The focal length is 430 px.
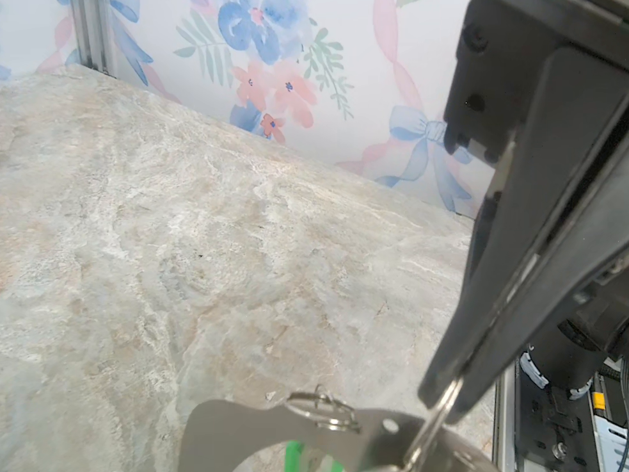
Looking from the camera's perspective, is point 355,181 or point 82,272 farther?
point 355,181

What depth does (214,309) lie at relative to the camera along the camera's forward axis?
404 mm

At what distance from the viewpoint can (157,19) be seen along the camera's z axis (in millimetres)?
727

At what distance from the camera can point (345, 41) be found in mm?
618

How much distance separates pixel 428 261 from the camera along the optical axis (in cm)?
49.8

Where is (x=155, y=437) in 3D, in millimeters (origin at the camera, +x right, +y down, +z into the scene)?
(-104, 128, 311)

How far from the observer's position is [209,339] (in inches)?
14.90

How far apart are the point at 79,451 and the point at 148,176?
0.32m

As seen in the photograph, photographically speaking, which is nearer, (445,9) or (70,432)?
(70,432)

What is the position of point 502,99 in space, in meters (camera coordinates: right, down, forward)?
(0.058, -0.039, 0.124)

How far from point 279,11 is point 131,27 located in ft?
0.85

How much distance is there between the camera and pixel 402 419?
0.11 meters

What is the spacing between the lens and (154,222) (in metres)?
0.48

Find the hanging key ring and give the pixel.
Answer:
(201, 446)

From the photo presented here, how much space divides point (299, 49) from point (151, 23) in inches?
9.73

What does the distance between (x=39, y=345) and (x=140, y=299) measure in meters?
0.07

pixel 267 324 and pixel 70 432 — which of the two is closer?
pixel 70 432

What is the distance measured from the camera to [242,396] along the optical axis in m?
0.34
